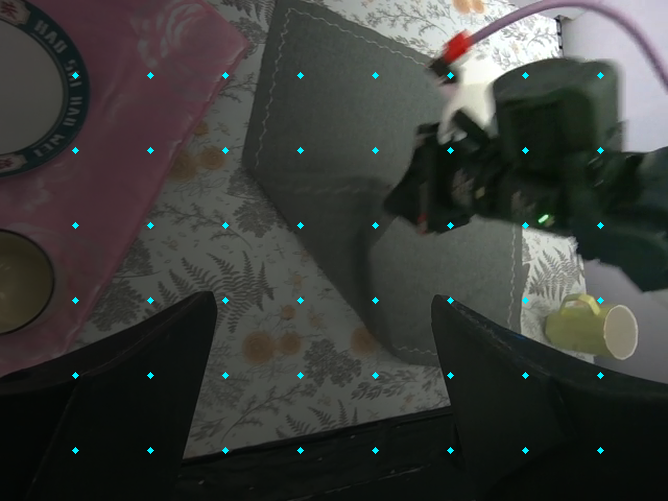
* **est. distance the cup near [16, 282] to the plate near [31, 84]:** 20.6 centimeters
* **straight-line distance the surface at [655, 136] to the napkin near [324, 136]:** 59.4 centimeters
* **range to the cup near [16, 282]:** 39.9 centimeters
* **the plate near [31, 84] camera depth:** 42.1 centimeters
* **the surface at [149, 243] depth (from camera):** 46.2 centimeters
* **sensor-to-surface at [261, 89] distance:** 53.8 centimeters
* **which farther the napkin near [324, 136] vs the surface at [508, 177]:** The napkin near [324, 136]
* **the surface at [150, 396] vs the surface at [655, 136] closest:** The surface at [150, 396]
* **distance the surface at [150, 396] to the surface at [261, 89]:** 50.9 centimeters
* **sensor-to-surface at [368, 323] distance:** 56.6 centimeters
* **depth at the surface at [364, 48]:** 61.4 centimeters
